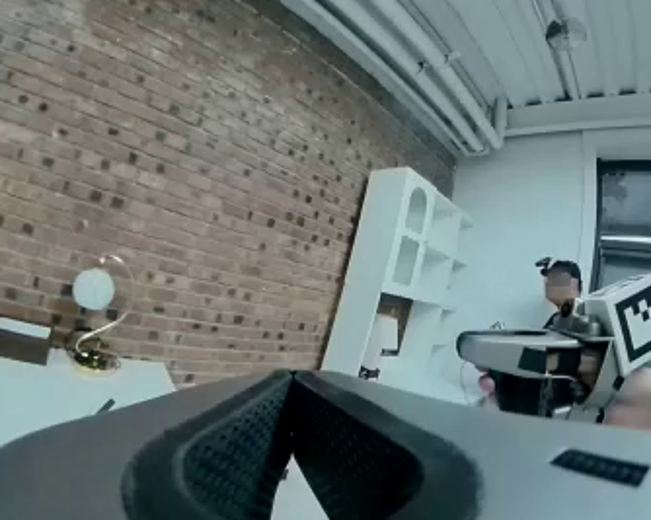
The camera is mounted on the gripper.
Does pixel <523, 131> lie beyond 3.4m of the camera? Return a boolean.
false
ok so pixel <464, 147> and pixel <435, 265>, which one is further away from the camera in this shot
pixel <464, 147>
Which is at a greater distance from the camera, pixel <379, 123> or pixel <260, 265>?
pixel <379, 123>
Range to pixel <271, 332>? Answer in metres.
1.42m
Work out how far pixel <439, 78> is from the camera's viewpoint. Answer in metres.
1.63m
